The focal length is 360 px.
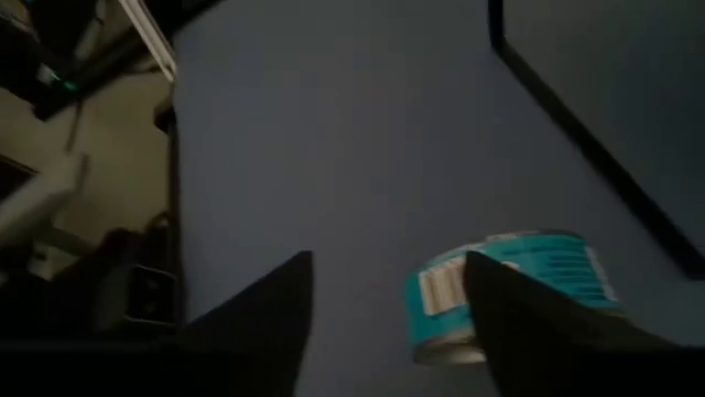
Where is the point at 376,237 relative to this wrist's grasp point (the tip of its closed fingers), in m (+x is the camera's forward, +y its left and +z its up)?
(0.137, -0.004, -0.007)

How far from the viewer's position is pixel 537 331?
0.226 feet

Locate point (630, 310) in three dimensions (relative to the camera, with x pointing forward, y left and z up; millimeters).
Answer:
(174, -135, -54)

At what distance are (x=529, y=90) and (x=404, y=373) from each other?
20.1 centimetres

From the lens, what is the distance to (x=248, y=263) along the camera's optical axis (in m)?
0.281

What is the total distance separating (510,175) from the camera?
22.7 cm

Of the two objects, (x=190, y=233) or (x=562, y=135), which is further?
(x=190, y=233)

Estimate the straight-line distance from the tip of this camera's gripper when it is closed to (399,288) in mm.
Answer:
122

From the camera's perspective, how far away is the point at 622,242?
187 mm

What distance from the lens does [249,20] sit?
0.442 m

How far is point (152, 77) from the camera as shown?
1.583 ft

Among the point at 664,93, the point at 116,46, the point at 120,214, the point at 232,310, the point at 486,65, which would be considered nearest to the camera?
the point at 232,310

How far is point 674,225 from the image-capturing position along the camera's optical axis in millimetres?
181

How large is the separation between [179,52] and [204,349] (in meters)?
0.536

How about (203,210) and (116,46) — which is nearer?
(203,210)

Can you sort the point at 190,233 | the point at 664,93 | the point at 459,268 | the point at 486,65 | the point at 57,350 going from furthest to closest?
the point at 190,233 → the point at 486,65 → the point at 664,93 → the point at 459,268 → the point at 57,350

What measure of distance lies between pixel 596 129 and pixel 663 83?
47 millimetres

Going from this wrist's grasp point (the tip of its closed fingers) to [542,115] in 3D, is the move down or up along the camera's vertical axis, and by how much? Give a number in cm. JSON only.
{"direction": "up", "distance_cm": 7.5}

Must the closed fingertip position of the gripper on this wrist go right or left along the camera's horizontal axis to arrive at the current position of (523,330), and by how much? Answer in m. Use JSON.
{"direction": "right", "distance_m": 0.024}

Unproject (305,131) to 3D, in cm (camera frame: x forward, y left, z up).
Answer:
(31.8, 4.4, 6.1)

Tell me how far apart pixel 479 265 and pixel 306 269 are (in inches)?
1.75

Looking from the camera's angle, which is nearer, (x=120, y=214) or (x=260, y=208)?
(x=260, y=208)

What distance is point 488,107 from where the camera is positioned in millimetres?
255

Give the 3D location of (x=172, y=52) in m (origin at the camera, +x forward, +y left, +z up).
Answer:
(0.466, 0.238, 0.193)

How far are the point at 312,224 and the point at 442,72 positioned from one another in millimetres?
158

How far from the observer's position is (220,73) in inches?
16.40

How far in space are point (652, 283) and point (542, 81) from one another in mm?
143
